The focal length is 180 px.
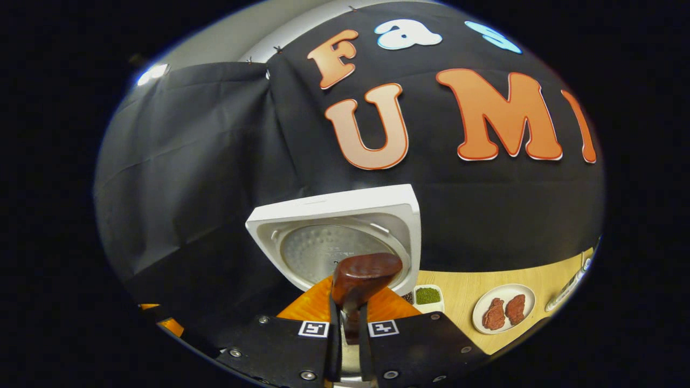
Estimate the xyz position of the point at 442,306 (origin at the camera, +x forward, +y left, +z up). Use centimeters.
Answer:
(31.6, -25.4, -32.6)

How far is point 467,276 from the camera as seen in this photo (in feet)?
1.307

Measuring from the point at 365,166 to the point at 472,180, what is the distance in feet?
1.086

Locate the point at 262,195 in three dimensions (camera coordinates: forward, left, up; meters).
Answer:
(0.754, 0.396, 0.015)

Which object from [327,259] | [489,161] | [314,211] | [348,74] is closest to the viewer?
[314,211]

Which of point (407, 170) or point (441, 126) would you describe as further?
point (407, 170)

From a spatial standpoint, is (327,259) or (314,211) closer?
(314,211)

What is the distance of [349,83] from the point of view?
442mm

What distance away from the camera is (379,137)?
0.479m

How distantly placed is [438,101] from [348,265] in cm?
48.8

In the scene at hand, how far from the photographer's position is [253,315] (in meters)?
0.609

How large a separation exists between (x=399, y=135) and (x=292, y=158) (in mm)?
480

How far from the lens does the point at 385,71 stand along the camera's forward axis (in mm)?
370

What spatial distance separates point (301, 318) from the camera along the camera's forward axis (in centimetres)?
7.2

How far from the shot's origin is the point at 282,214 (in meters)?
0.189

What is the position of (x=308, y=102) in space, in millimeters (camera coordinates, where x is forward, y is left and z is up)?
(555, 143, 415)

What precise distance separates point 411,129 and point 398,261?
45.1cm

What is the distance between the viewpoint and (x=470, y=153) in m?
0.357

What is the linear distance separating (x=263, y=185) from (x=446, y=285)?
2.818ft

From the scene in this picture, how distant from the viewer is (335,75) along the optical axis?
44.8 centimetres

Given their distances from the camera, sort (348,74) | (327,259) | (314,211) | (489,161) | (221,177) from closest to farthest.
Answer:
(314,211) → (327,259) → (489,161) → (348,74) → (221,177)

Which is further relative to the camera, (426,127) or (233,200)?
(233,200)

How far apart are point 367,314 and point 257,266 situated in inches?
38.12
